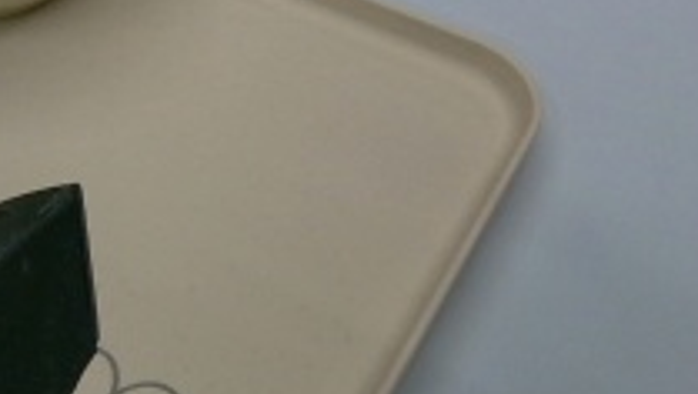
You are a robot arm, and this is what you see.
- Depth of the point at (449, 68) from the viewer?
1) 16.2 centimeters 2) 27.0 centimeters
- 2)
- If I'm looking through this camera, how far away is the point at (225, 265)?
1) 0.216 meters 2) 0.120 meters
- 1)
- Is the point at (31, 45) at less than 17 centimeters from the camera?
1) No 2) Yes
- 1)
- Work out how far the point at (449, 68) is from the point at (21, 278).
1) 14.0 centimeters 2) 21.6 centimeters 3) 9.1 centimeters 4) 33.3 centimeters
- 2)
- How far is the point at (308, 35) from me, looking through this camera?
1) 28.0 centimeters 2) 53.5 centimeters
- 1)
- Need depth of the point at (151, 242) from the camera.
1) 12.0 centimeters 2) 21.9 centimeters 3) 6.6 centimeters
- 2)
